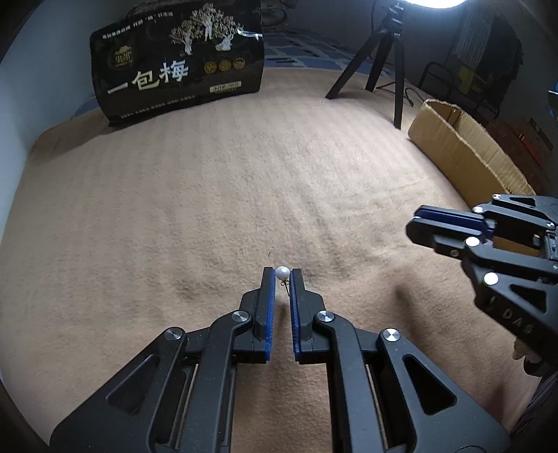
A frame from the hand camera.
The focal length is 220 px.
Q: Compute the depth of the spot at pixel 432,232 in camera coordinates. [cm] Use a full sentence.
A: In this image, the depth of the spot at pixel 432,232 is roughly 10.7 cm.
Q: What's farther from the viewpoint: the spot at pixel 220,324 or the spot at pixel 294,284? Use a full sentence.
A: Given the spot at pixel 220,324 and the spot at pixel 294,284, the farther one from the lens is the spot at pixel 294,284.
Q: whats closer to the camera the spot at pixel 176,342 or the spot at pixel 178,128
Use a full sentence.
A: Of the spot at pixel 176,342 and the spot at pixel 178,128, the one in front from the camera's view is the spot at pixel 176,342.
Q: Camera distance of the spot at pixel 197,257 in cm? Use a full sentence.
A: In camera coordinates, the spot at pixel 197,257 has a depth of 14.0 cm.
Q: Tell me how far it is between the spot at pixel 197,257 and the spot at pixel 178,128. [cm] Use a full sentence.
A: The estimated distance from the spot at pixel 178,128 to the spot at pixel 197,257 is 17.0 cm.
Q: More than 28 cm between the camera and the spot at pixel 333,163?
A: no
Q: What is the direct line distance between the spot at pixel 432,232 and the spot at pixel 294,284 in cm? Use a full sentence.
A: The segment joining the spot at pixel 432,232 and the spot at pixel 294,284 has a length of 9.0 cm.
